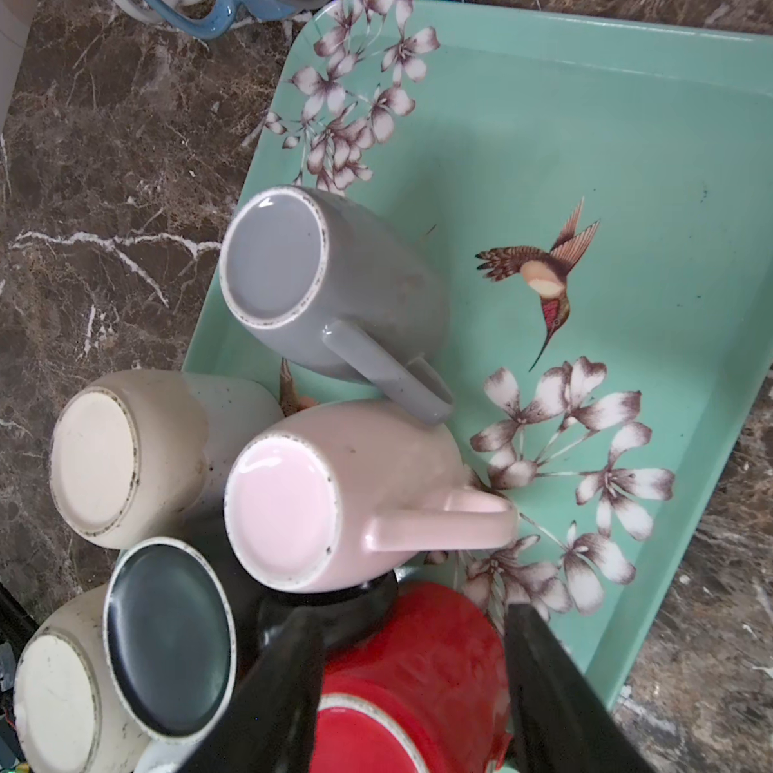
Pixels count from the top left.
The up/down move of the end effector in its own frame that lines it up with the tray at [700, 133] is 0.096 m up.
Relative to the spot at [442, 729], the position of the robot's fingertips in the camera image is higher.
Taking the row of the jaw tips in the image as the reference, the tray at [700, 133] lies above it.
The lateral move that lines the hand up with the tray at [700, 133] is 0.135 m to the right.
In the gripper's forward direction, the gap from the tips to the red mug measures 0.027 m.
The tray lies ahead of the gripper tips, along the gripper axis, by 0.172 m.
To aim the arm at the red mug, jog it 0.001 m to the left and 0.080 m down.
